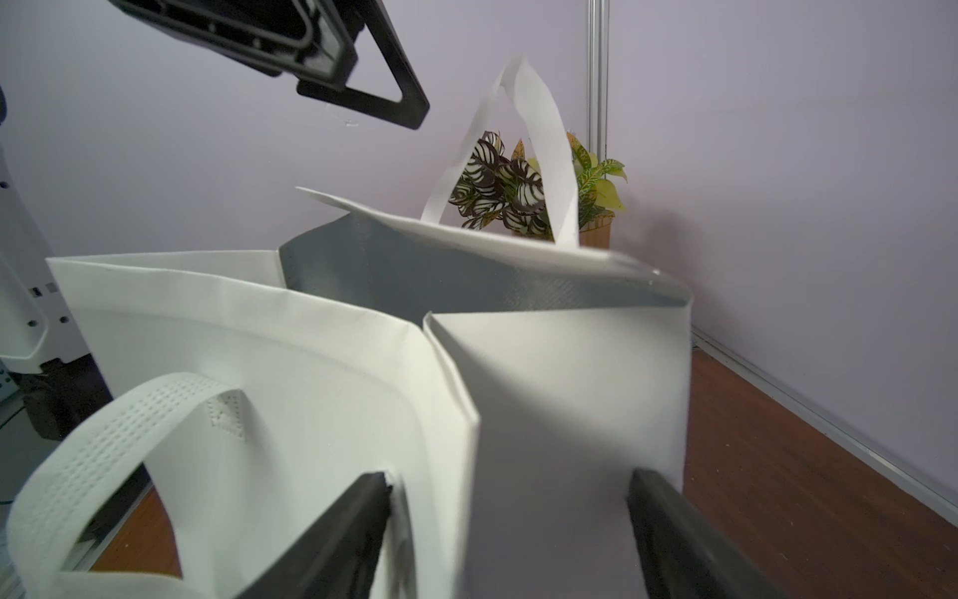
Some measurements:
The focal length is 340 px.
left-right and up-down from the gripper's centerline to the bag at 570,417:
right by 0.7 inches, then up by 1.0 inches
